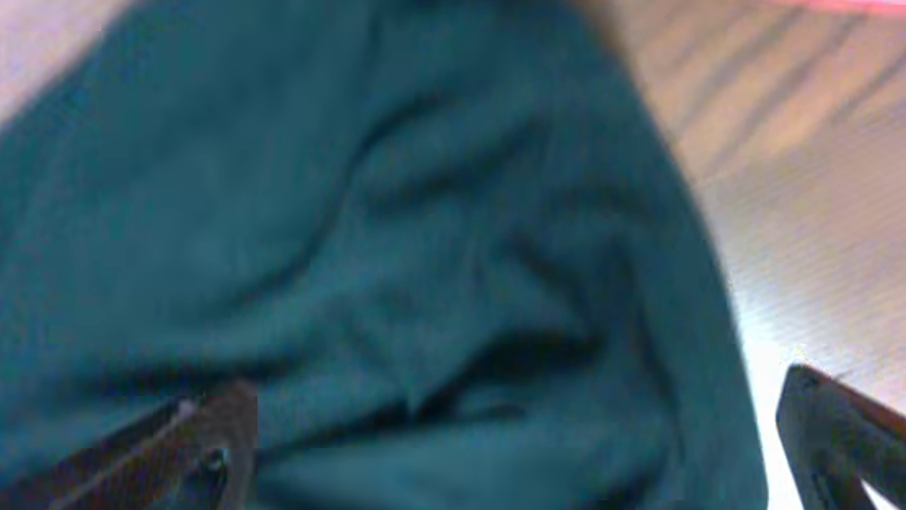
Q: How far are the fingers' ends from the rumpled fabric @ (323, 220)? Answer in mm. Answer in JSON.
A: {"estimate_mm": 192}
